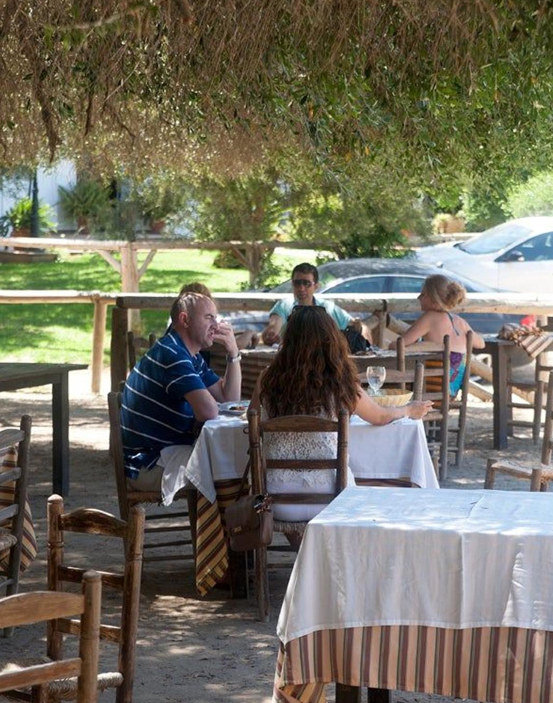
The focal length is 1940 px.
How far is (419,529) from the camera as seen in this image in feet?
18.6

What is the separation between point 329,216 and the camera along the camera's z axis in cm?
3069

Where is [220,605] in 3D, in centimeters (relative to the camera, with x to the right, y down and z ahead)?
(-27, 123, 939)

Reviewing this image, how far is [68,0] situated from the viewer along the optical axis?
9.74m

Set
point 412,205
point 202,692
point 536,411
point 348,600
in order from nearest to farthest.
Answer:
point 348,600
point 202,692
point 536,411
point 412,205

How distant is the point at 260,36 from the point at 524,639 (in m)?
5.30

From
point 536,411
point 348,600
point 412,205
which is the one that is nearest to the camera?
point 348,600

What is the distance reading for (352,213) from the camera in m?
30.2

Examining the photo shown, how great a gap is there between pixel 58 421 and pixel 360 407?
466 centimetres

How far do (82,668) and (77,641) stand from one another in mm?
4313

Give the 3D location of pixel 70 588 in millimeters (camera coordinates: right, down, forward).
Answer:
(-1036, 1193, 9782)

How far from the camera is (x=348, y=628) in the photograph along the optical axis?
18.4 ft

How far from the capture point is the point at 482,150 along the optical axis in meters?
14.2

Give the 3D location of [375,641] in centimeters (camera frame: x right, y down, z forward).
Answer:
(29, 84, 560)

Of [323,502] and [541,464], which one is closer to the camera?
[323,502]

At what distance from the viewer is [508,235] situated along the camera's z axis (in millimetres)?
30776

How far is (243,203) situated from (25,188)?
1781cm

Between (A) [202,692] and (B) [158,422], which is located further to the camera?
(B) [158,422]

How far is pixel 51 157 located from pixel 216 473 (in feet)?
6.86

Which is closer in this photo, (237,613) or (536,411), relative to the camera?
(237,613)

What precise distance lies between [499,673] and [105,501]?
7.76m

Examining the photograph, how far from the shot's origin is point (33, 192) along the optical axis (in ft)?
144

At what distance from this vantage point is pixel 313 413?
882 centimetres
